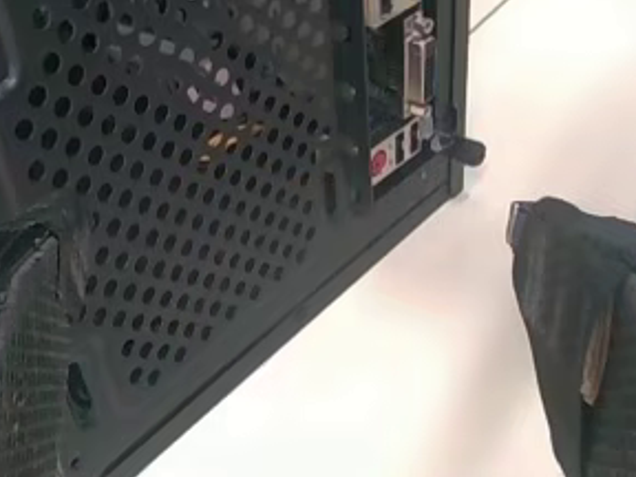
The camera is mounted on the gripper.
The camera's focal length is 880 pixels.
So how far away from us is the spot at pixel (x=162, y=213) in this picture? Roughly is fine. Answer: I'd say 0.22 m.
How far from the camera would you say the spot at pixel (x=310, y=120) is? Roughly is fine. Answer: Depth: 0.26 m.
The spot at pixel (x=142, y=352) is it farther from camera than the spot at pixel (x=166, y=1)? Answer: Yep.
the depth at the spot at pixel (x=608, y=274)? Roughly is fine. Answer: The spot at pixel (x=608, y=274) sits about 0.08 m away.
